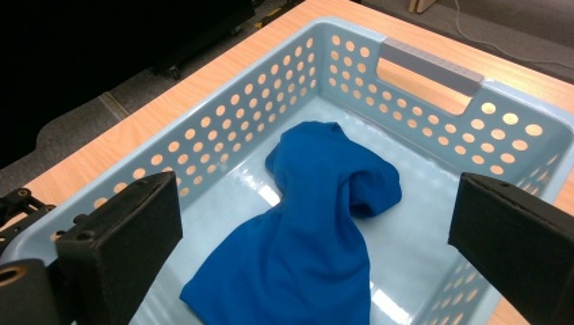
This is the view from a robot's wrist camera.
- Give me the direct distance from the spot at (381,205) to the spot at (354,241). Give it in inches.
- About 1.9 inches
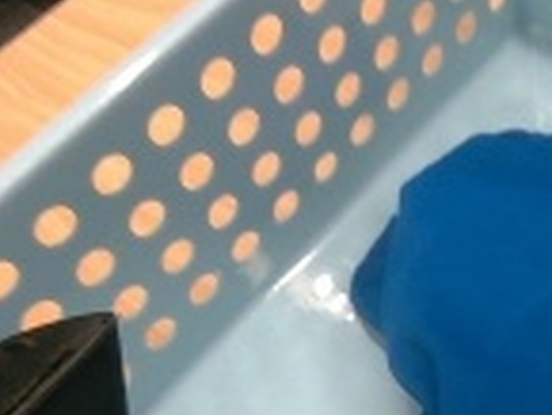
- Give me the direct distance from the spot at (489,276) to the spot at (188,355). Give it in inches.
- About 3.4 inches
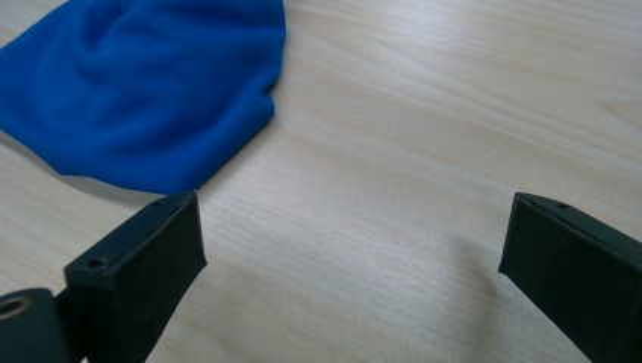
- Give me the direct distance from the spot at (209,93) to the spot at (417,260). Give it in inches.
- About 3.7 inches
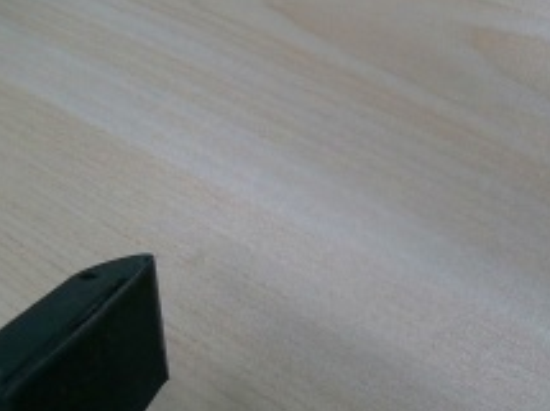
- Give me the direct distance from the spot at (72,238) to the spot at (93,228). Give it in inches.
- About 0.2 inches
